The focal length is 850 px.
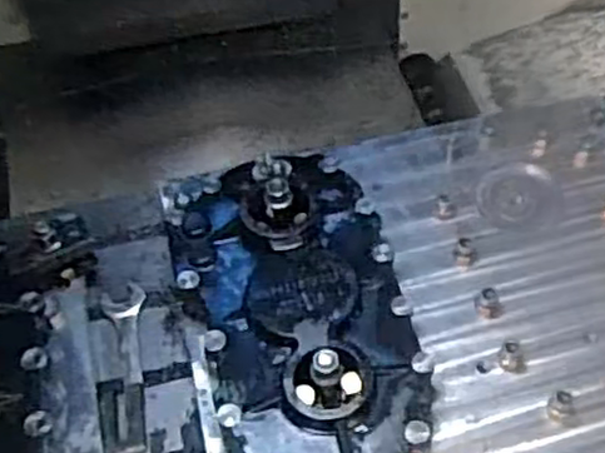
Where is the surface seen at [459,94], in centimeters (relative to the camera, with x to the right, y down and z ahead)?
(38.1, -32.1, 203.3)

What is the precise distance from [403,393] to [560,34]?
4.593 feet

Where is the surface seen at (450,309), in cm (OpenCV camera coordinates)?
(16.6, 9.3, 94.2)

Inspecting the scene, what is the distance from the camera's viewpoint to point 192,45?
174.5 centimetres

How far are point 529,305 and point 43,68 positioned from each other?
1.122 meters

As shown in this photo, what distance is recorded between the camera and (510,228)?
1.022 metres

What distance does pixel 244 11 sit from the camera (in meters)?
1.734

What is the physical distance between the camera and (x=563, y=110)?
1.143 m

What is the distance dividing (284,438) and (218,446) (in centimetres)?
8.5

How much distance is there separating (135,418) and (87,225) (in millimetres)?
223

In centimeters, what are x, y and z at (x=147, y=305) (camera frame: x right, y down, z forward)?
(-17.3, 9.0, 101.2)

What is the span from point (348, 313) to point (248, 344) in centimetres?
10.5

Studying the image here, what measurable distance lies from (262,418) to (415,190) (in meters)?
0.341

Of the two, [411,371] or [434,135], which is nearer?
[411,371]

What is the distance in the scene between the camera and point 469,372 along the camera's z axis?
0.891 meters

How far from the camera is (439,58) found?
2005 mm

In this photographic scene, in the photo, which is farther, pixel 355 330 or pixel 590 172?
pixel 590 172

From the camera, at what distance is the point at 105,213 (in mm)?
1021

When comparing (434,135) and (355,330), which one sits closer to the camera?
(355,330)

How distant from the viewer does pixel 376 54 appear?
1.766m

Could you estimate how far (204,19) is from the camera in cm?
172.8
